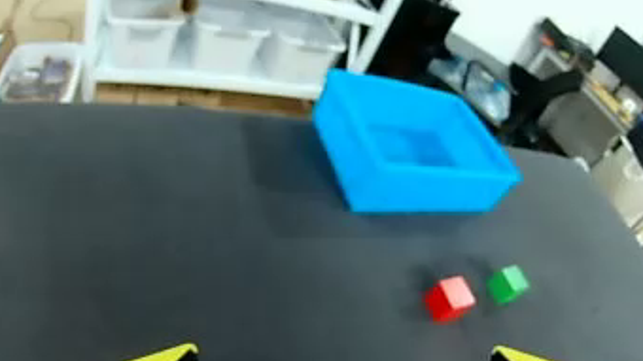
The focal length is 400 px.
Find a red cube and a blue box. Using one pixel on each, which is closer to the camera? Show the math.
Red cube: at (451, 299), depth ≈ 34.7 cm
Blue box: at (409, 148), depth ≈ 54.1 cm
Compare the depths: 34.7 < 54.1
Closer to the camera: red cube
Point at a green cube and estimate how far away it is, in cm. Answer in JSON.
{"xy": [509, 282], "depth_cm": 39.9}
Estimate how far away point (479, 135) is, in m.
0.52
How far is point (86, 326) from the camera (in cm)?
21.8
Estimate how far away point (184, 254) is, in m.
0.29
